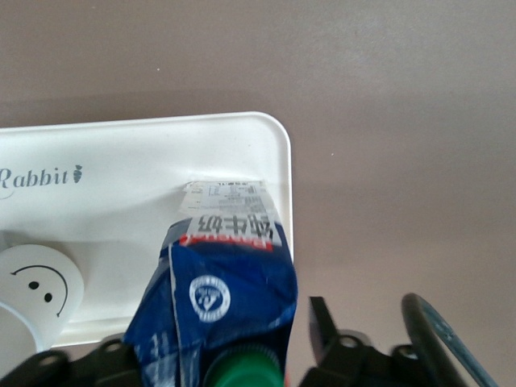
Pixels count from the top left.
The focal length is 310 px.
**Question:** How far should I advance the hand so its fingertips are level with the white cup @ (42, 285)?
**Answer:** About 9.1 centimetres along the axis.

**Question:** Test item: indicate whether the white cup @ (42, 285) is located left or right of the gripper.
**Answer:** Should be left.

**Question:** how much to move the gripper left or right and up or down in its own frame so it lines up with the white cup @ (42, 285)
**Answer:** The gripper should go 16.8 centimetres to the left and 2.6 centimetres down.

